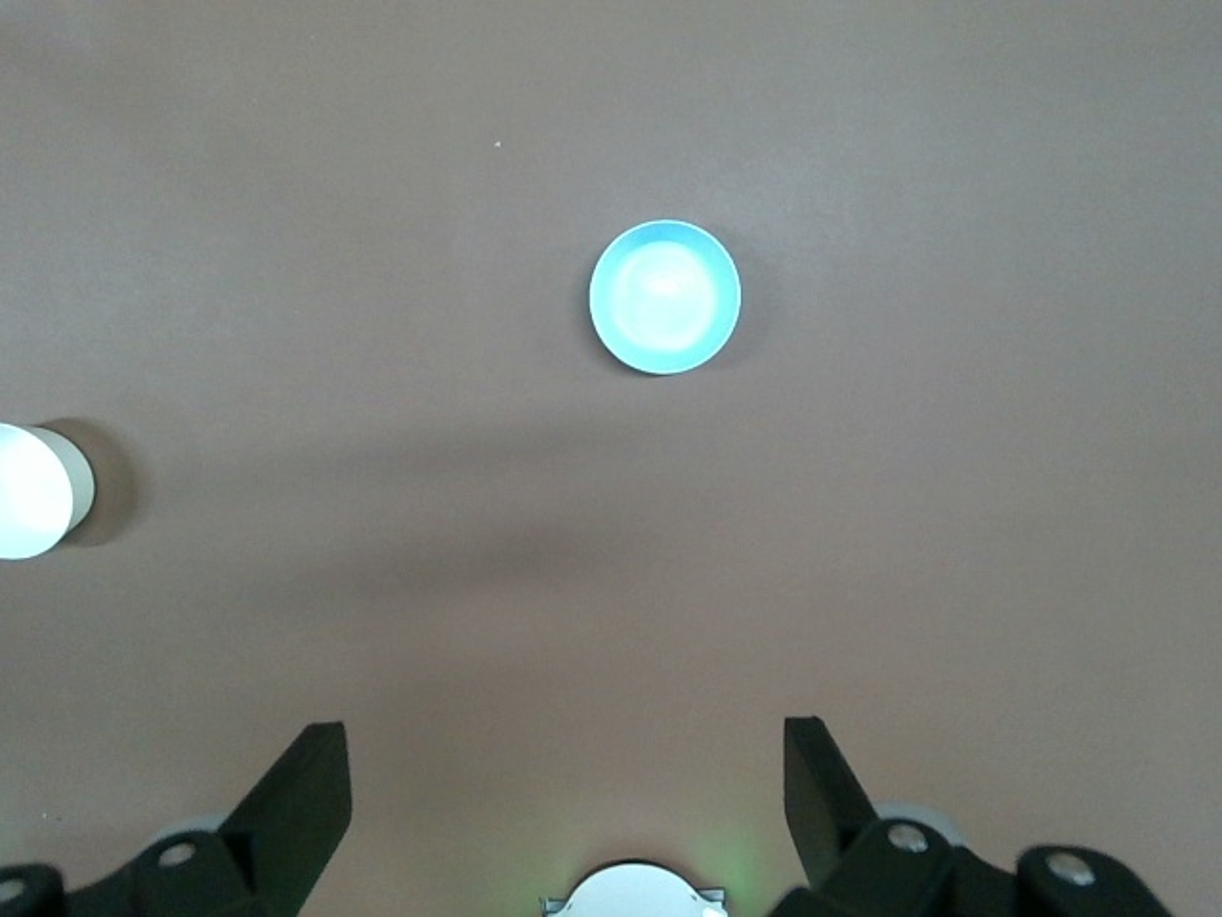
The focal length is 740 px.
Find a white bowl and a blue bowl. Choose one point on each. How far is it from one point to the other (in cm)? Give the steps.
White bowl: pixel (29, 490), depth ≈ 61.5 cm
Blue bowl: pixel (665, 297), depth ≈ 62.0 cm
Difference across the image ≈ 55.8 cm
Depth difference = 62.0 - 61.5 = 0.5 cm
Distance = √(difference across the image² + depth difference²) = √(55.8² + 0.5²) = 55.8 cm
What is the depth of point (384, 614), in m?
0.69
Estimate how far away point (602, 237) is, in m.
0.62
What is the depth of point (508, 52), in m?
0.59
